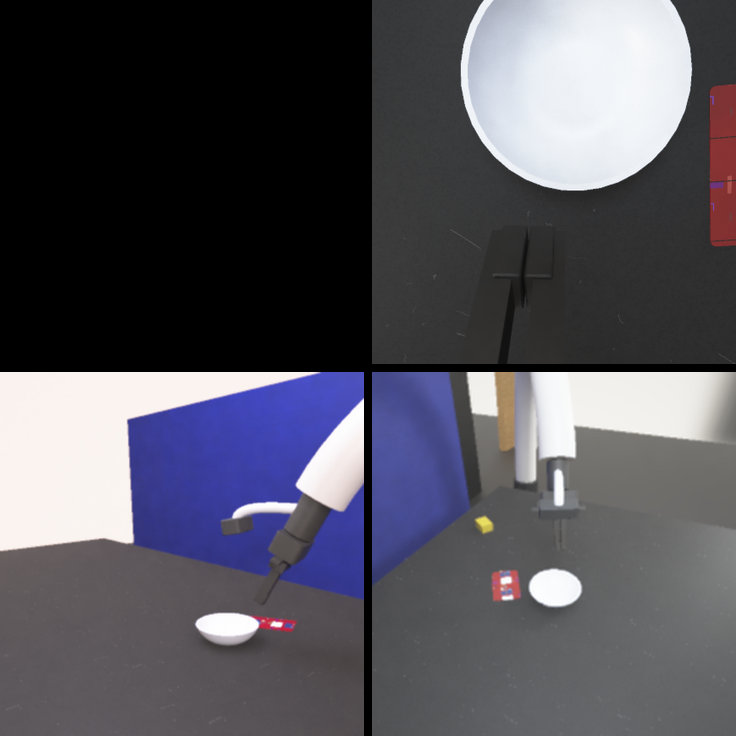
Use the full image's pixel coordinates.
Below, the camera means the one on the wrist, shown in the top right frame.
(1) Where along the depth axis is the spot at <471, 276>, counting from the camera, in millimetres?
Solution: 189 mm
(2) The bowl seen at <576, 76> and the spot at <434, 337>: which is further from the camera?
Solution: the spot at <434, 337>
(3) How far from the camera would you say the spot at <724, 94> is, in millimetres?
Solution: 163 mm
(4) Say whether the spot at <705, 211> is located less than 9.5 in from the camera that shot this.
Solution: yes
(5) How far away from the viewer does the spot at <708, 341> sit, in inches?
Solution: 7.4 in
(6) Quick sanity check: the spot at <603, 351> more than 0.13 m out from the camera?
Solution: yes
